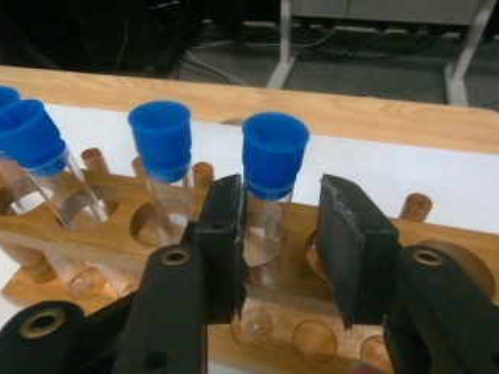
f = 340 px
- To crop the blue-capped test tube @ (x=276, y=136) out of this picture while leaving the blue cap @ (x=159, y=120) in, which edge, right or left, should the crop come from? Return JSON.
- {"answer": "right"}
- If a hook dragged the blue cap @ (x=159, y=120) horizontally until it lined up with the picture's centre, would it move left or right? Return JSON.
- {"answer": "right"}
